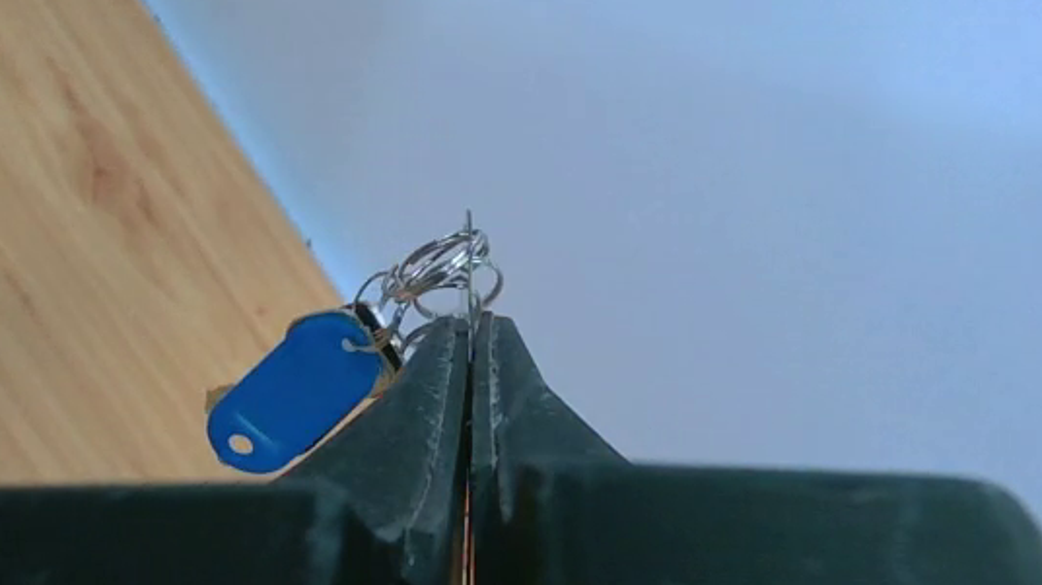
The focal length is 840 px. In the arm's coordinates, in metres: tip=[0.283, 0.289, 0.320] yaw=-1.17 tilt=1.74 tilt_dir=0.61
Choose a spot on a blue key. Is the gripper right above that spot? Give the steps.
Blue key: at (313, 379)
Going straight down, the gripper lands: below the picture
Offset right in the picture ≈ 0.005 m
Offset up in the picture ≈ 0.020 m
Picture right, in the arm's axes = (cos(yaw), sin(yaw)) = (cos(-1.17), sin(-1.17)) = (0.390, -0.921)
Picture up, in the arm's axes = (-sin(yaw), cos(yaw)) = (0.921, 0.390)
Move = offset right × picture right + offset up × picture up = 0.005 × (0.390, -0.921) + 0.020 × (0.921, 0.390) = (0.020, 0.003) m
New position = tip + move = (0.283, 0.289) + (0.020, 0.003) = (0.303, 0.292) m
Length of the move = √(0.020² + 0.003²) = 0.02022 m
Lined up (within 0.02 m)? 0.02022 ≥ 0.02, so no
